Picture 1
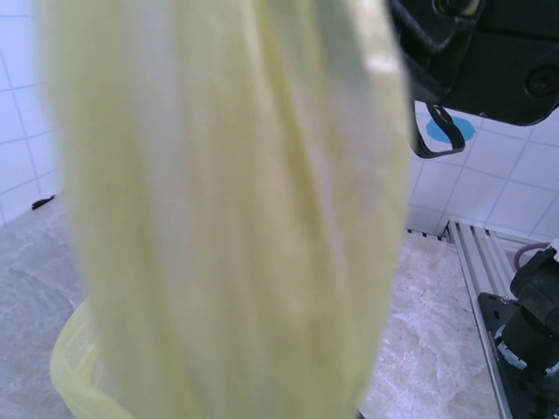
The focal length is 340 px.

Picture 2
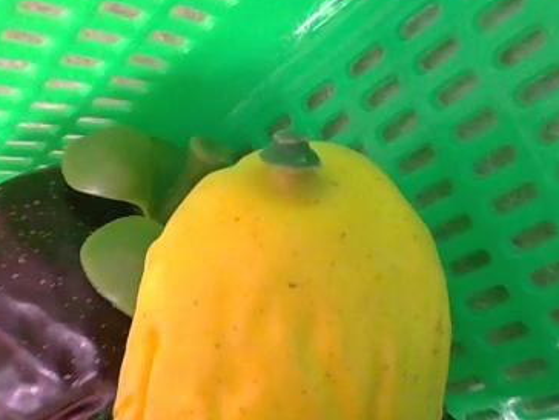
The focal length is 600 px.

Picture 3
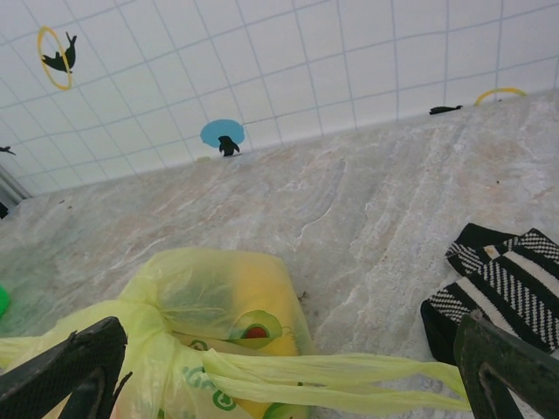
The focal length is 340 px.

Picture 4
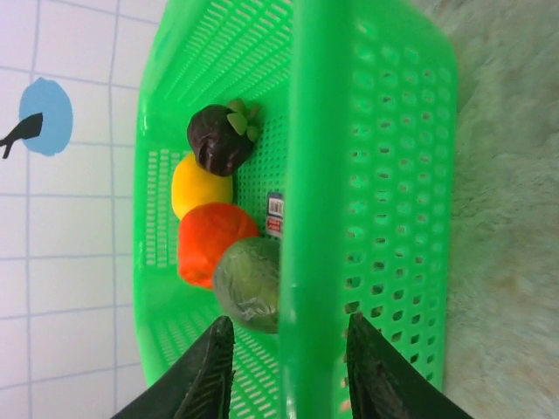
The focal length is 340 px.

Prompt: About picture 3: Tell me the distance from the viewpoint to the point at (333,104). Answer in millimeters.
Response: 584

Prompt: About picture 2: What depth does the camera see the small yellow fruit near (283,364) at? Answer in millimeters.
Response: 73

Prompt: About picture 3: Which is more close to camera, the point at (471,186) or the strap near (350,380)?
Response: strap near (350,380)

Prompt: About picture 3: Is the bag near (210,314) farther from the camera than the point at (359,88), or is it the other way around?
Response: point at (359,88)

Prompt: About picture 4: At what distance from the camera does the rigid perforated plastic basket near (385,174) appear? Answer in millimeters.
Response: 110

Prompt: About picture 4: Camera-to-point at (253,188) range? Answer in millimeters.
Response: 320

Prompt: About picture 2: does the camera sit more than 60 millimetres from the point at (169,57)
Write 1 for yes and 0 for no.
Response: 1

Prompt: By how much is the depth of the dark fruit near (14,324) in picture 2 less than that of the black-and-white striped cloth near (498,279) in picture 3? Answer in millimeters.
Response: 174

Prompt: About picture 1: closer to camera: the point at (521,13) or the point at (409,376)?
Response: point at (521,13)

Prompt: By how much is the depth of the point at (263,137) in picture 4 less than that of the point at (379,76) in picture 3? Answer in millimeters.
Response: 238

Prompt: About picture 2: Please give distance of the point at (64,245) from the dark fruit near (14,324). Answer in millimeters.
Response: 16

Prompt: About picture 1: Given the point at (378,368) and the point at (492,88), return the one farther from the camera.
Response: point at (378,368)

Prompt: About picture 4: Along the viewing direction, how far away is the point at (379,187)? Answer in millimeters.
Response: 108

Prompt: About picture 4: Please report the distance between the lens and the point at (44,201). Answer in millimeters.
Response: 381

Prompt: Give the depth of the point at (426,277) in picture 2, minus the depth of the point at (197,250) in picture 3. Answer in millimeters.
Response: -186

